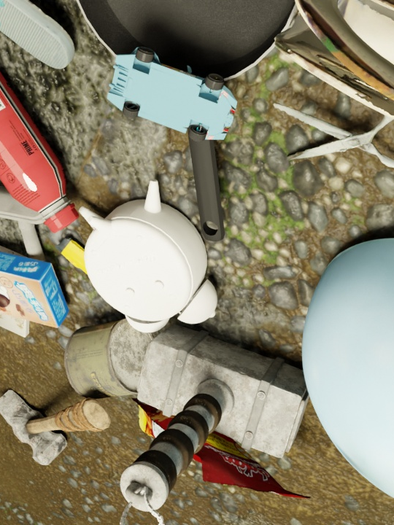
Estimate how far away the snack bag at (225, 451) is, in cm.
75.6
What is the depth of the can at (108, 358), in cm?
80.4
